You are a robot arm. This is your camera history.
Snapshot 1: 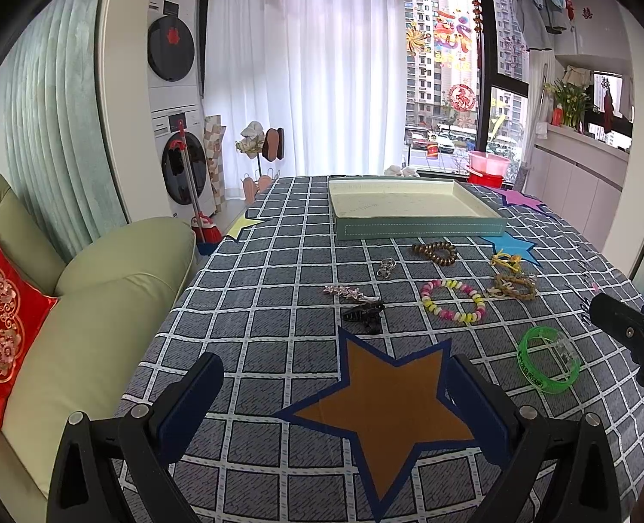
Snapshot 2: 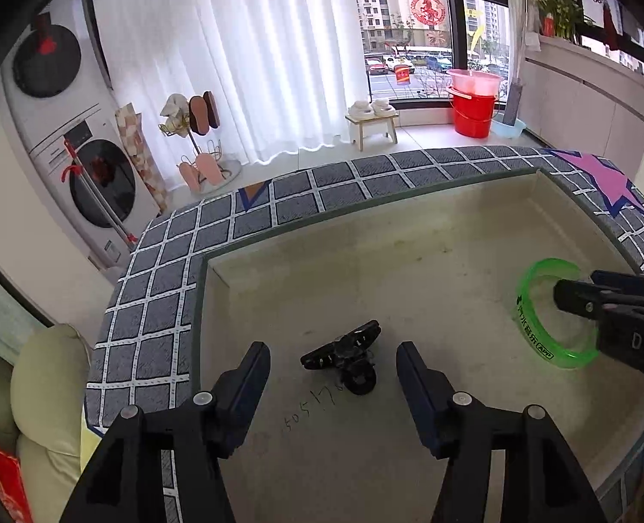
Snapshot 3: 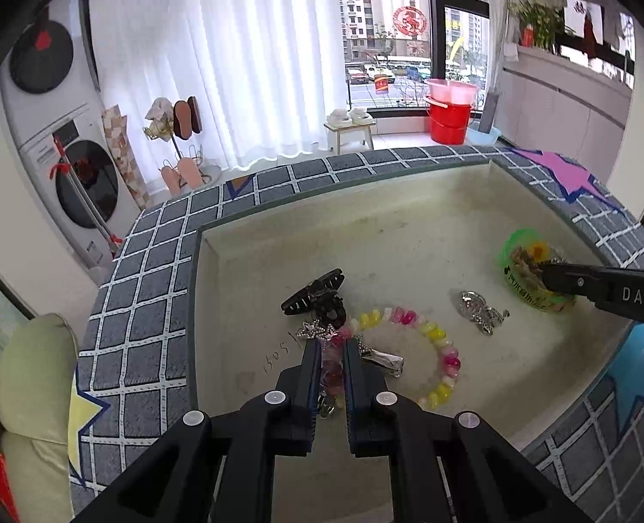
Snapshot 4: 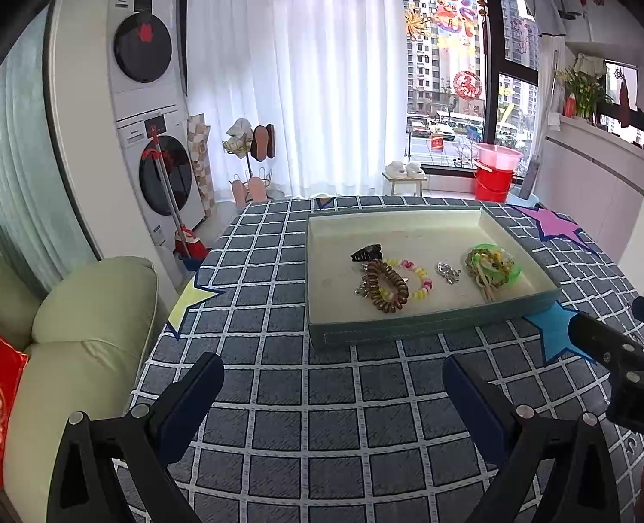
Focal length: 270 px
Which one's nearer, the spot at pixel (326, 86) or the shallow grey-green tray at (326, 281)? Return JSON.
{"value": "shallow grey-green tray at (326, 281)"}
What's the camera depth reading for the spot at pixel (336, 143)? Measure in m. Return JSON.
{"value_m": 1.743}
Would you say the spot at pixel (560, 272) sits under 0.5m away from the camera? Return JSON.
{"value": true}
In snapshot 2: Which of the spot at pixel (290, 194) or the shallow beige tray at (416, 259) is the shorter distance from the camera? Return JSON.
{"value": "shallow beige tray at (416, 259)"}
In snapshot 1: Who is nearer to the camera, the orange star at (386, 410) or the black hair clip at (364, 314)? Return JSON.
{"value": "orange star"}
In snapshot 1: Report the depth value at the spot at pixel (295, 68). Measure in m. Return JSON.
{"value_m": 1.598}
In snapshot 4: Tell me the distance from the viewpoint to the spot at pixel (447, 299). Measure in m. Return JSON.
{"value_m": 0.262}
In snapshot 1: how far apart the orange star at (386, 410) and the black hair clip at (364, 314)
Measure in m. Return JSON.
{"value_m": 0.094}
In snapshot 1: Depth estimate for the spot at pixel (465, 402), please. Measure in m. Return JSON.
{"value_m": 0.079}
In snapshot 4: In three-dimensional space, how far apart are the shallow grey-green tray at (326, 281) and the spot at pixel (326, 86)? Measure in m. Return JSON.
{"value_m": 1.697}
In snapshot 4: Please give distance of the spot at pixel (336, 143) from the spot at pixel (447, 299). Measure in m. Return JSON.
{"value_m": 1.722}
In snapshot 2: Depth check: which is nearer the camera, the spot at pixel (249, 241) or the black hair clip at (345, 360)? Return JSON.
{"value": "black hair clip at (345, 360)"}
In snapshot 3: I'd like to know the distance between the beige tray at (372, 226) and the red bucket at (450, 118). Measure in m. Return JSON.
{"value_m": 1.735}
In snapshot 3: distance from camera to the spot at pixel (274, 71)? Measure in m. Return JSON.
{"value_m": 1.263}
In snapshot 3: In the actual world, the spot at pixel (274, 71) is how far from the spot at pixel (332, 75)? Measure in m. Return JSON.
{"value_m": 0.353}
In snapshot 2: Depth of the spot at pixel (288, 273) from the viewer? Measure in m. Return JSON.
{"value_m": 0.180}
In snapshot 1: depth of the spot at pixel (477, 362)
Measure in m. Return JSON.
{"value_m": 0.189}
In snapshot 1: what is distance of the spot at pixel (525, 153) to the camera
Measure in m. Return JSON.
{"value_m": 1.680}
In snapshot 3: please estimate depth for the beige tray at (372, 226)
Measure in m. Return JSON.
{"value_m": 0.211}
